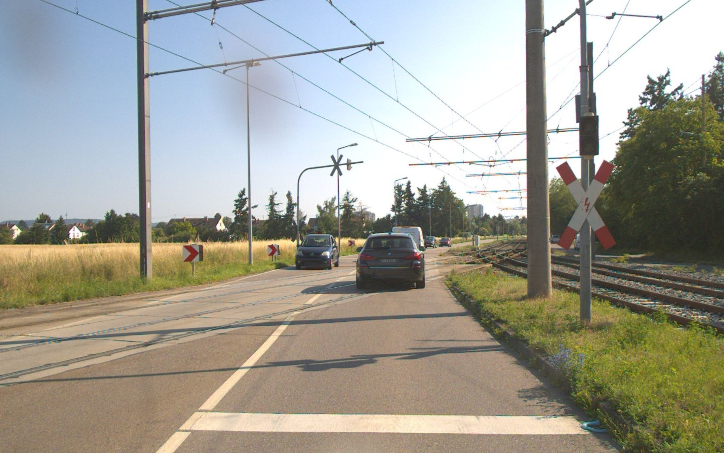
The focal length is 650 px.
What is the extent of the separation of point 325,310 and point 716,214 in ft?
126

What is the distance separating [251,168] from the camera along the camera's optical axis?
2907 centimetres

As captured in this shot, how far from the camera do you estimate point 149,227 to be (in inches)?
739

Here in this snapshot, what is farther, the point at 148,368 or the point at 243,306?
the point at 243,306

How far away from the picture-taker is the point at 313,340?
349 inches

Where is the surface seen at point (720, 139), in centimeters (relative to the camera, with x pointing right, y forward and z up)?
(2417, 4347, 555)

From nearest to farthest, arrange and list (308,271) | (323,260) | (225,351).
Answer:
(225,351), (308,271), (323,260)

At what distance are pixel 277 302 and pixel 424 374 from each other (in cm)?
752

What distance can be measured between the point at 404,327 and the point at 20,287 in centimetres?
1011

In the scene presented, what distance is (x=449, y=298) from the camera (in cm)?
1480

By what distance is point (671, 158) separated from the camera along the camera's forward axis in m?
43.2

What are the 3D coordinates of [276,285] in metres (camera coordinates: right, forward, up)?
(-2.55, 19.46, -1.67)

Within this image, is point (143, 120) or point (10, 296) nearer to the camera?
point (10, 296)

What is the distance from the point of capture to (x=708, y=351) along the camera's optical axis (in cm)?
679

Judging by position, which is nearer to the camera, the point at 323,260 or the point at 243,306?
the point at 243,306

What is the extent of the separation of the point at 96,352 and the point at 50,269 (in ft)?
32.1

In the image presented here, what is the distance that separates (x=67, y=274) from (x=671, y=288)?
16.4 meters

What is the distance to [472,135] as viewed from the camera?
4088 cm

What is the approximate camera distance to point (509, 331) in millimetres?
9343

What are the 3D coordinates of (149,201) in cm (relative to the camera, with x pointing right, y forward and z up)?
(-609, 1885, 69)

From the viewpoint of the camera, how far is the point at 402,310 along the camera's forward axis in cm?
1233

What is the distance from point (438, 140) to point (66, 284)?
29407mm

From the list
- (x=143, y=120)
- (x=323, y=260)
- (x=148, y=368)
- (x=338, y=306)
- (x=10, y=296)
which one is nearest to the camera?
(x=148, y=368)
